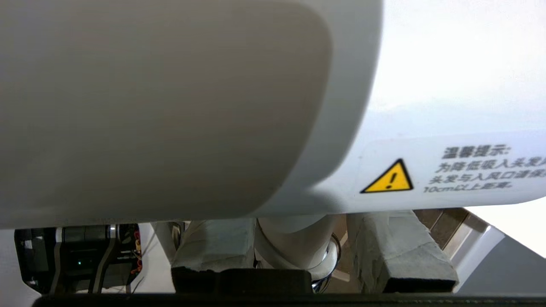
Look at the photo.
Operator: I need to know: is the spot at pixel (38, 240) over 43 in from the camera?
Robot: No.
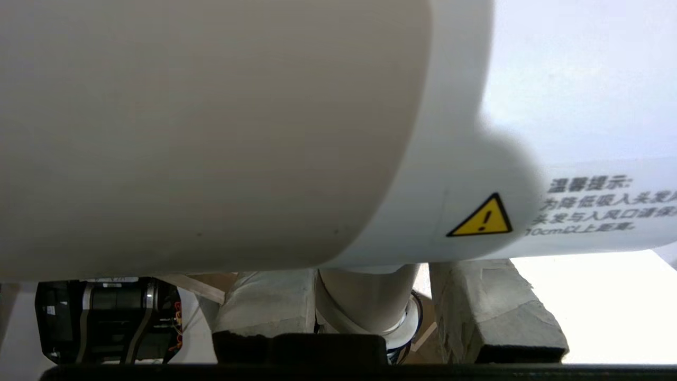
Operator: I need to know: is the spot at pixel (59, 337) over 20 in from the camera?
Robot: Yes.
